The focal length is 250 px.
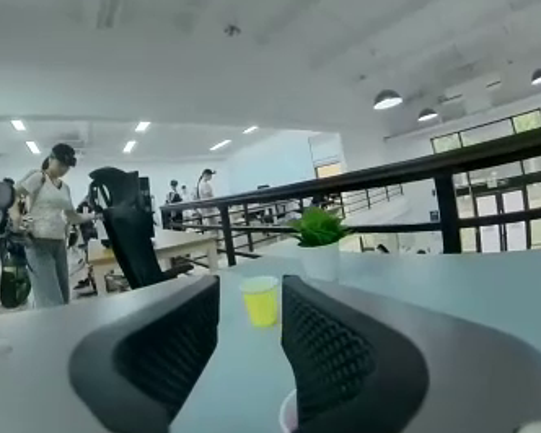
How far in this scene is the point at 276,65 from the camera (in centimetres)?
409.1

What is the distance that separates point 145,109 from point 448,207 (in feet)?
11.084

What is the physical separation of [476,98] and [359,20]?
12.141 feet

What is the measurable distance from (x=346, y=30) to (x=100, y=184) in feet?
15.462

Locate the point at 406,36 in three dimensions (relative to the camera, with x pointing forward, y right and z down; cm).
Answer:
(366.5, 274.5, -330.4)

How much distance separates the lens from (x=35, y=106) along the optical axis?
6.308 ft

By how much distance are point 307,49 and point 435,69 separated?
3326 millimetres

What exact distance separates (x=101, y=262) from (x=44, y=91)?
2.498 metres

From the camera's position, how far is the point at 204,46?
3.147 meters

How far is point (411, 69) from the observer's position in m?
4.703

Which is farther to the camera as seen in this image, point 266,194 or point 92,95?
point 92,95

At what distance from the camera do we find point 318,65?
14.812 ft

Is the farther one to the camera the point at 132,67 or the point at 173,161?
the point at 173,161

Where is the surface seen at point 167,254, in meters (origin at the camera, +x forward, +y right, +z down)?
(1.442, -0.617, 0.248)

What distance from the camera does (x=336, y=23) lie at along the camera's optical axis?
3.373 metres

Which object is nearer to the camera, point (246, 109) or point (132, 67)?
point (132, 67)

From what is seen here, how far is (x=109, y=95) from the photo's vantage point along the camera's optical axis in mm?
2486

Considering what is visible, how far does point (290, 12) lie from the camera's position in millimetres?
2981

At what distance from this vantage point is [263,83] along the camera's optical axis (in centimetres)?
399.6

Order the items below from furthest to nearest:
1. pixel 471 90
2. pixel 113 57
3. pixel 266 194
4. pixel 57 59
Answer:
pixel 471 90, pixel 113 57, pixel 57 59, pixel 266 194

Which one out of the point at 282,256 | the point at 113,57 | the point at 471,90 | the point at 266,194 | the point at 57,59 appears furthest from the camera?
the point at 471,90

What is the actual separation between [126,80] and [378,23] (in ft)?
14.107

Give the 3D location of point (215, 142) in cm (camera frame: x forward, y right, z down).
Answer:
(558.8, -130.0, -174.5)
